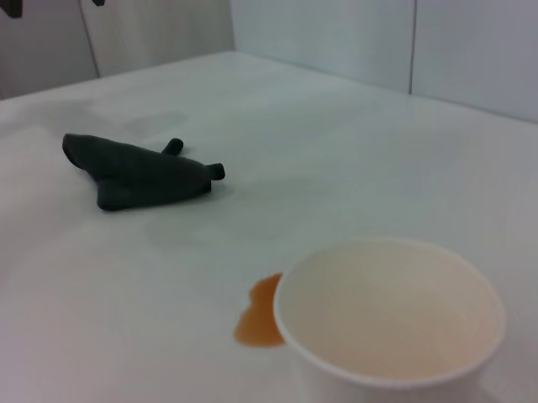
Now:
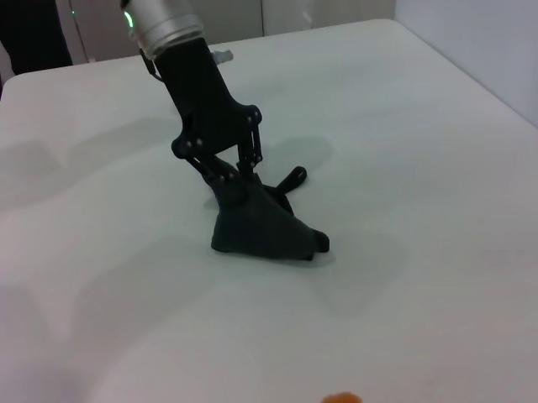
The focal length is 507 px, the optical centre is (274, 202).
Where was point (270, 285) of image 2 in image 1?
[172, 221]
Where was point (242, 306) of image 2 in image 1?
[146, 242]
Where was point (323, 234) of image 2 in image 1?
[216, 166]
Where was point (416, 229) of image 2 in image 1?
[303, 157]
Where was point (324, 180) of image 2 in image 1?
[205, 145]
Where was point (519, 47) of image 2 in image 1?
[346, 20]
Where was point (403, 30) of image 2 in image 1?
[245, 52]
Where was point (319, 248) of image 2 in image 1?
[215, 176]
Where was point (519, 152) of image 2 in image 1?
[372, 98]
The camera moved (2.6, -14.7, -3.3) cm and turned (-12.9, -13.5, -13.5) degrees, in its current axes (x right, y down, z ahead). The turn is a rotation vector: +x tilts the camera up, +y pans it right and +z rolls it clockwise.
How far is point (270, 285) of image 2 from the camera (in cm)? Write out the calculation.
Match in image 1: (172, 221)
Lens distortion: small
Without the rotation = (172, 221) rotated by (12.9, 13.5, 13.5) degrees = (303, 96)
Parallax in y = 96 − 285 = -189 px
Pixels from centre = 96 − 202 = -106 px
Depth = (focal length × move down − pixels from centre × move ahead) ÷ parallax = (507 × (-14.7) − (-106) × (-3.3)) ÷ (-189) = (-7452.9 − 349.8) ÷ (-189) = -7802.7 ÷ (-189) = 41.3 cm
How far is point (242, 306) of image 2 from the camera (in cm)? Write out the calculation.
Match in image 1: (146, 242)
Lens distortion: small
Without the rotation = (146, 242) rotated by (12.9, 13.5, 13.5) degrees = (274, 112)
Parallax in y = 112 − 306 = -194 px
Pixels from centre = 112 − 202 = -90 px
Depth = (focal length × move down − pixels from centre × move ahead) ÷ parallax = (507 × (-14.7) − (-90) × (-3.3)) ÷ (-194) = (-7452.9 − 297) ÷ (-194) = -7749.9 ÷ (-194) = 39.9 cm
